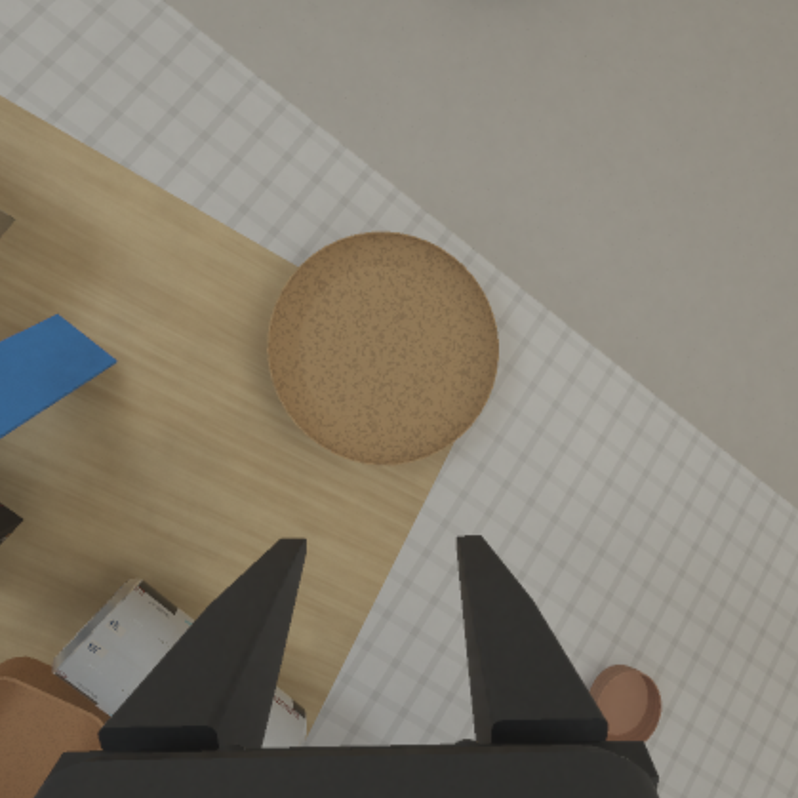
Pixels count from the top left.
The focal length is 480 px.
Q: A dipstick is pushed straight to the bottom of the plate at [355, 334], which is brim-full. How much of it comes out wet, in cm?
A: roughly 1.7 centimeters
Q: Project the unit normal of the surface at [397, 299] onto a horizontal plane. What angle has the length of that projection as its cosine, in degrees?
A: roughly 90 deg
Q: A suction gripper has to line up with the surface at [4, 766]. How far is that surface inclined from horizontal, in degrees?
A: roughly 0 deg
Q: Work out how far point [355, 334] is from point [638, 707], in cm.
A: roughly 34.7 centimeters
